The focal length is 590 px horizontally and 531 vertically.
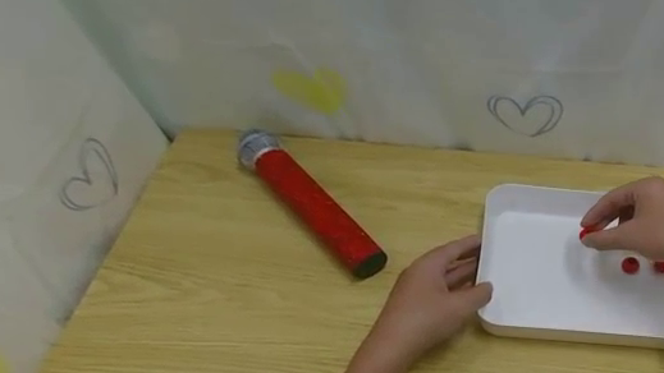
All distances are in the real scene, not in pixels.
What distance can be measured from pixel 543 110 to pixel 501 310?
0.802 feet

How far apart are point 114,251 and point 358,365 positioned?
0.316m

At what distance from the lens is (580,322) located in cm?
51.8

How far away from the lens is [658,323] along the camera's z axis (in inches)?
19.91

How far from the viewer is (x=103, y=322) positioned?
611 millimetres

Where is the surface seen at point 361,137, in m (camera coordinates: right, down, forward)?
(0.037, -0.065, 0.747)

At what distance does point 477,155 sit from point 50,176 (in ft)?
1.354

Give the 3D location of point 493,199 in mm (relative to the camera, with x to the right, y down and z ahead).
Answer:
(169, 12, 634)

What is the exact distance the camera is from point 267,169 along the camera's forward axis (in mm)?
678

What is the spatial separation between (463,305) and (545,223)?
17.9 cm

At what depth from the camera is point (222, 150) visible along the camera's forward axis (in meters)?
0.752

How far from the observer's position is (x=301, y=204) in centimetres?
64.7

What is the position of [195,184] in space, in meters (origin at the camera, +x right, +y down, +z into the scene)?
(-0.138, 0.001, 0.719)

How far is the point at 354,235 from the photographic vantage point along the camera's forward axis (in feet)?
1.979

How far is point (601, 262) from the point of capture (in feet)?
1.850

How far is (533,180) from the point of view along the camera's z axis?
671mm
